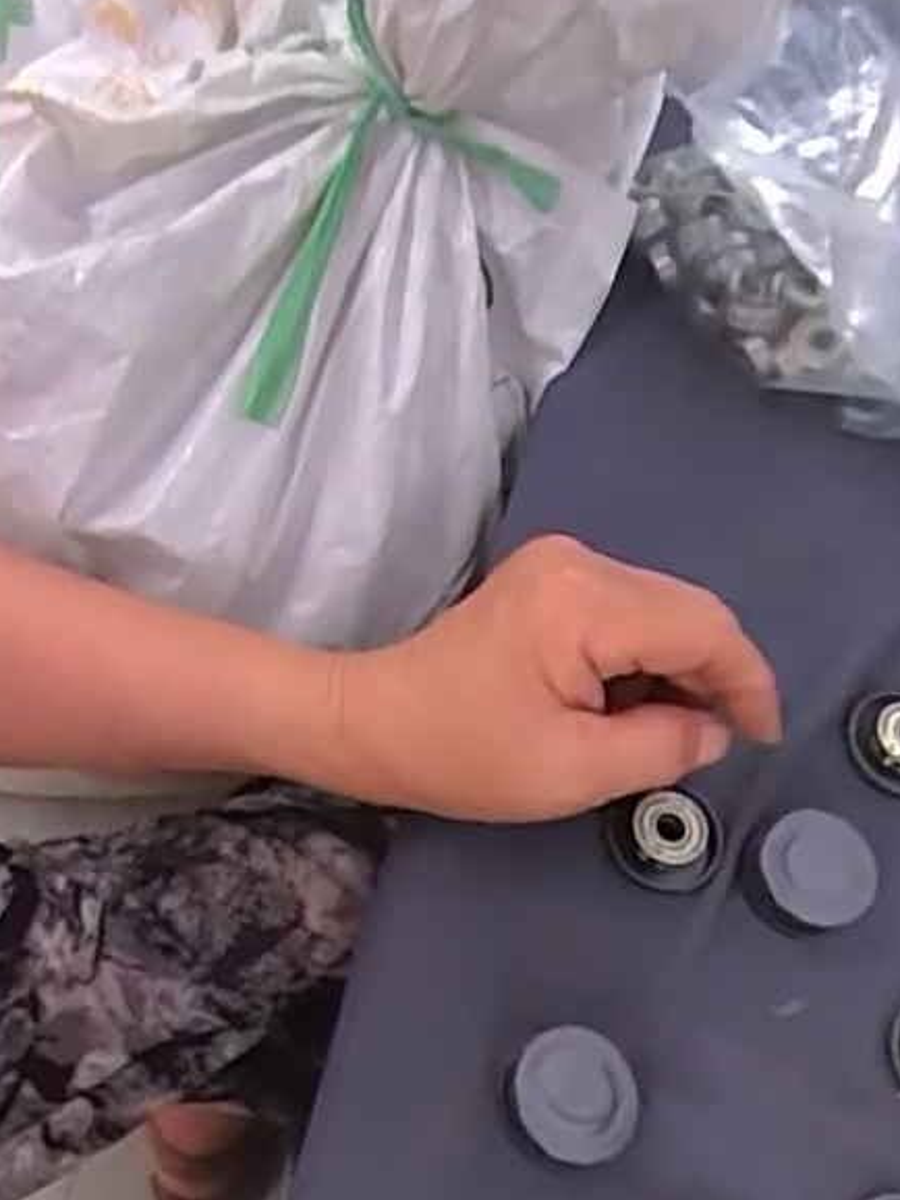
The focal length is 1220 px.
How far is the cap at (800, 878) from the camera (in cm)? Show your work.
Opposite edges: (740, 871), (878, 871)
Actual size ≈ 4.0 cm
Apparent size = 878 - 740 = 138 px
Depth = focal length · actual size / apparent size = 1220 · 4.0 / 138 = 35.4 cm
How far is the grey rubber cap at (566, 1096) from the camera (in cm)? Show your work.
Opposite edges: (572, 1025), (572, 1166)
Actual size ≈ 3.7 cm
Apparent size = 1166 - 1025 = 141 px
Depth = focal length · actual size / apparent size = 1220 · 3.7 / 141 = 32.0 cm
